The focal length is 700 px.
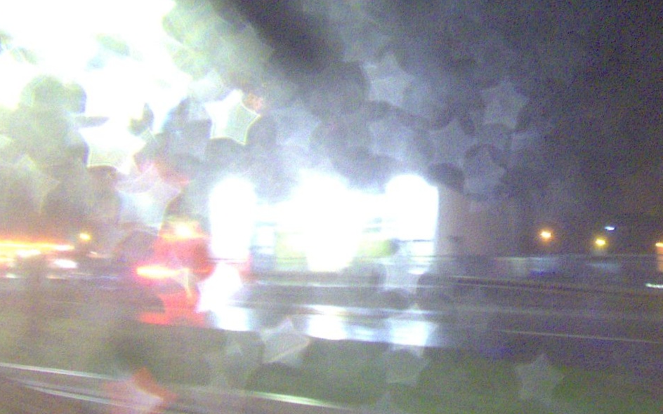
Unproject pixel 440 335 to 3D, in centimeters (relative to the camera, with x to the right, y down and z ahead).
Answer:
(198, 226, 1249)

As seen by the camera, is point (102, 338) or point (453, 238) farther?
point (453, 238)

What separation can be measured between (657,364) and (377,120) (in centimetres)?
1329

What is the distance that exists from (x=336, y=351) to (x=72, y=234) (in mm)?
52293

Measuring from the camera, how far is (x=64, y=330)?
14284mm

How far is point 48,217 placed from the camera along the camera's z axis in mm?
13274

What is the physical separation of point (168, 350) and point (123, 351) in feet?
2.60

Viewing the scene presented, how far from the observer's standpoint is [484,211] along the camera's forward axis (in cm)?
4157

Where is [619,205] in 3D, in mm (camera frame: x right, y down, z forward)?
(11234, -70, 26111)

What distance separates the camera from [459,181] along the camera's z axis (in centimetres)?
4164

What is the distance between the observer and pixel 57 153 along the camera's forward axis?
1225 centimetres

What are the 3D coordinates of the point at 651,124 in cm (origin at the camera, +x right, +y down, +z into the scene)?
(1224, -311, 2558)

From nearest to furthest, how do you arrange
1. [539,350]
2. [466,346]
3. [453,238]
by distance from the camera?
[539,350], [466,346], [453,238]

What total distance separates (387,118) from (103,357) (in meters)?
11.7

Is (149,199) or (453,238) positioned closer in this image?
(149,199)

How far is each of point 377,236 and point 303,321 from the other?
23984 mm

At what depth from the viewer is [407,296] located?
1941 cm

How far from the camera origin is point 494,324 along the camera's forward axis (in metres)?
14.2

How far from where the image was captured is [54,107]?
12686mm

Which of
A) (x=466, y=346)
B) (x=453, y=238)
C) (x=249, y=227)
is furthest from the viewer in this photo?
(x=249, y=227)

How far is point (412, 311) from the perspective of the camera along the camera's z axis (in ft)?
56.0

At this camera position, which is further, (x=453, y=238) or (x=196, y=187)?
(x=453, y=238)

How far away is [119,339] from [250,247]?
30633 mm
